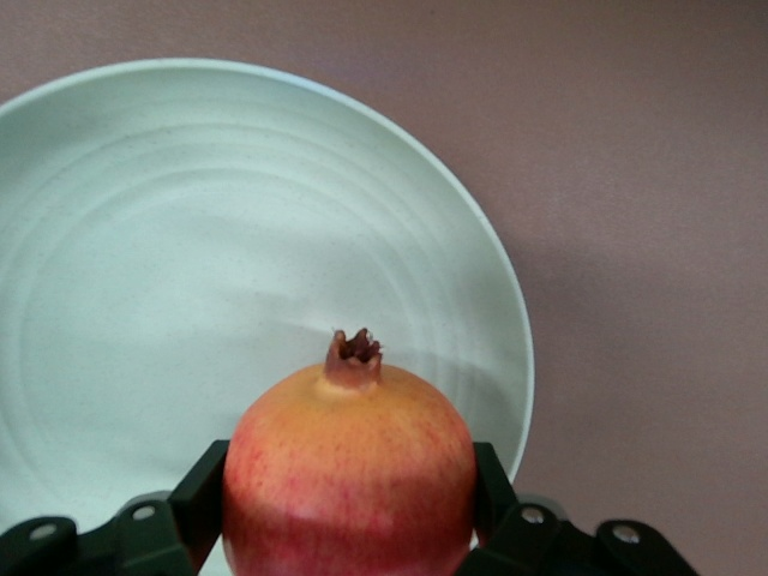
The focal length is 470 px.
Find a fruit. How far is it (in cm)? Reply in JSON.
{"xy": [351, 462], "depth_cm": 10.9}
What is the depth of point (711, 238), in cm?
19.2
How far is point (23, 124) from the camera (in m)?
0.140
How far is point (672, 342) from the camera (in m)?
0.201
